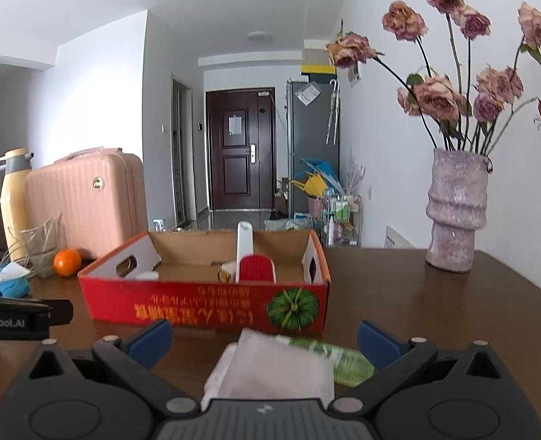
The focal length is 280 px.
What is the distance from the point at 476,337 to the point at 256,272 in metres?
0.321

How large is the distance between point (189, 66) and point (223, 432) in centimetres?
461.6

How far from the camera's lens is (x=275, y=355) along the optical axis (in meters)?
0.205

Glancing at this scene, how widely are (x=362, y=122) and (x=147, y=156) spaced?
2106mm

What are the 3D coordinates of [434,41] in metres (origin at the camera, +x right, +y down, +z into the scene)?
(0.628, -0.717, 0.803)

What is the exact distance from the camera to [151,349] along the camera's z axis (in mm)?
98

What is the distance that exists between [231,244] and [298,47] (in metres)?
4.276

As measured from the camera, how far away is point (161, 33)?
2.681 meters

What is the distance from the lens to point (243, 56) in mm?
4089

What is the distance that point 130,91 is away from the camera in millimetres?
2473

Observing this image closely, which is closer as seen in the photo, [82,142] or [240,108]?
[82,142]

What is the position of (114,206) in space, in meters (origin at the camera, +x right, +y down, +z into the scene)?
(-0.316, -0.035, 0.518)

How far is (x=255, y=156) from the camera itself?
4775 mm

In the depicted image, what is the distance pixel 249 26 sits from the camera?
305.9cm

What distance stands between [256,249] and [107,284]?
0.284 meters

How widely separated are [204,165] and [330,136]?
2473 millimetres

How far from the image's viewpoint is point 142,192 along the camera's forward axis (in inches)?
24.47

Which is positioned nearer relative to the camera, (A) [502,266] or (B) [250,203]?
(A) [502,266]

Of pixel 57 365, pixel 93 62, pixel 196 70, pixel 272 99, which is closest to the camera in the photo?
pixel 57 365

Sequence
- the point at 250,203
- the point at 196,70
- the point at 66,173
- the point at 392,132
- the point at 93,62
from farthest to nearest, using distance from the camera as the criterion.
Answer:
the point at 250,203 → the point at 196,70 → the point at 93,62 → the point at 392,132 → the point at 66,173

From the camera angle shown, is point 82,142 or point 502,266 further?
point 82,142

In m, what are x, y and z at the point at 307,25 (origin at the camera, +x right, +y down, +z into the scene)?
(0.441, -2.365, 2.819)

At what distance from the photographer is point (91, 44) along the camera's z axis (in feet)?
7.670
